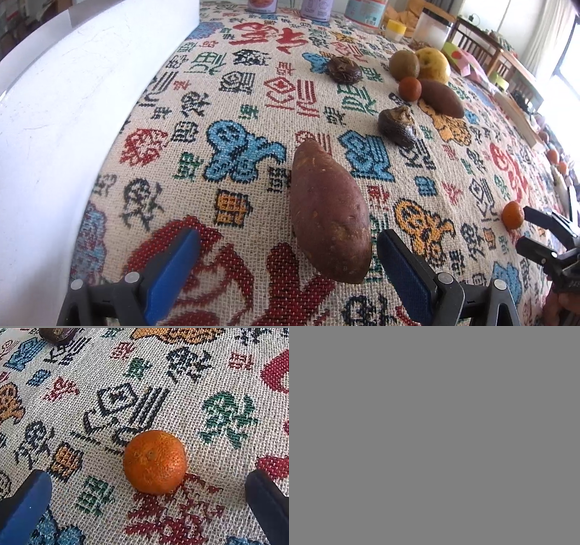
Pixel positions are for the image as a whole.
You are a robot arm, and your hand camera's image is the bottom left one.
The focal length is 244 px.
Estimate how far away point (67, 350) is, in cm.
21.6
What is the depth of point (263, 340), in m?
0.18
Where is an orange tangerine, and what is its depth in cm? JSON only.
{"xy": [154, 461], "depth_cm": 10.7}
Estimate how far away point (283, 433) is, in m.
0.13
